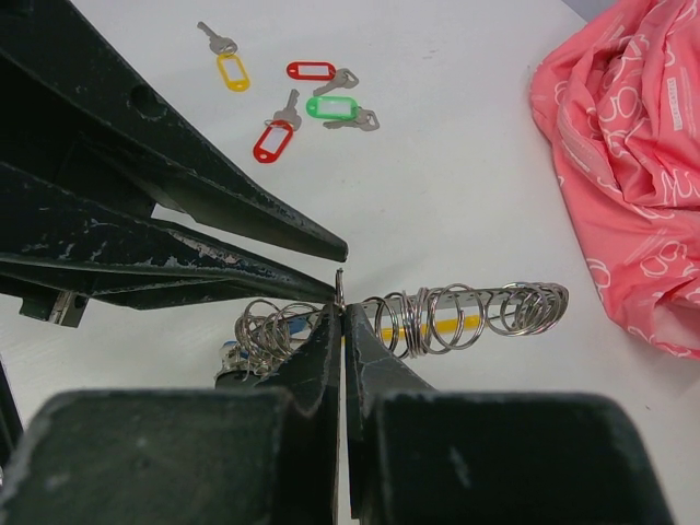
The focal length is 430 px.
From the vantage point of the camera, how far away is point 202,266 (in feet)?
0.390

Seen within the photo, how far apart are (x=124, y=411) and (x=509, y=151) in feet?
1.416

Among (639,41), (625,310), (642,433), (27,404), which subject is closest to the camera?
(27,404)

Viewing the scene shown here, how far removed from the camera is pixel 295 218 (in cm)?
13.7

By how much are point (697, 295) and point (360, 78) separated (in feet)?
1.108

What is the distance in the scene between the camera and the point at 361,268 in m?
0.327

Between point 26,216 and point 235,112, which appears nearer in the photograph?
point 26,216

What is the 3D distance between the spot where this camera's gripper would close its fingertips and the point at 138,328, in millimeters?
192

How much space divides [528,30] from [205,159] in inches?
20.98

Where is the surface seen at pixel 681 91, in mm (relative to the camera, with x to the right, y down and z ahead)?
(264, -137, 335)

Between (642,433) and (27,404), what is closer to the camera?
(27,404)

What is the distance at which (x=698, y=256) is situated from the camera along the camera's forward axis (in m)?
0.349

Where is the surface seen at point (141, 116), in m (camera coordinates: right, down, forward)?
(-0.052, -0.037, 0.105)

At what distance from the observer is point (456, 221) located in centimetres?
36.2

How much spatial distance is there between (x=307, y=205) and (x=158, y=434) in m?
0.320

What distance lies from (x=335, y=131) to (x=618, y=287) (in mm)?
274

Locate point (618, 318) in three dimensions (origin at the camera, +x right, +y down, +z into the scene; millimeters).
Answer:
(213, 44, 336)

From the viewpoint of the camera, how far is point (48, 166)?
108mm

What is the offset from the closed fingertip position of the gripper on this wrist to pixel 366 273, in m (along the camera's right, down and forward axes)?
(0.015, -0.009, 0.177)

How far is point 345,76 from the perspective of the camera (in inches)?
16.61

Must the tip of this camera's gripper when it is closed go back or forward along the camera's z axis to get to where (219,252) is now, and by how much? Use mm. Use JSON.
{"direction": "back", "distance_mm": 27}

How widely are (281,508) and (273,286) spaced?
0.099 m

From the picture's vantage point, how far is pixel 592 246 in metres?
0.360

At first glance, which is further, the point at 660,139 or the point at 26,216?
the point at 660,139

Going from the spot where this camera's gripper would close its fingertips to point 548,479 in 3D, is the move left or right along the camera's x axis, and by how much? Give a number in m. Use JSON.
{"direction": "right", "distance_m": 0.016}

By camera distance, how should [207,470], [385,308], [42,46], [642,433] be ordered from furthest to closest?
[642,433] > [385,308] > [42,46] > [207,470]

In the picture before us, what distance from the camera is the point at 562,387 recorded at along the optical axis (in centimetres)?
30.9
